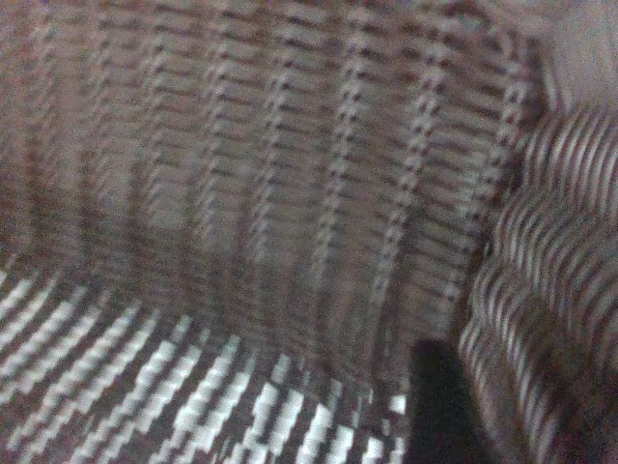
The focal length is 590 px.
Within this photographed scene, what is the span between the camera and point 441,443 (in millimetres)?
87

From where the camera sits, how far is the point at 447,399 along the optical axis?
0.324ft

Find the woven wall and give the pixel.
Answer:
(290, 214)

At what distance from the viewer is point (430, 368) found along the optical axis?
0.110 meters

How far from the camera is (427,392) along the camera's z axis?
0.102 meters

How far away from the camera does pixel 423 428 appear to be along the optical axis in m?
0.091

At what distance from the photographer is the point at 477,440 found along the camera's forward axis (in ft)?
0.289

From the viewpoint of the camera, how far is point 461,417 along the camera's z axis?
9.4cm
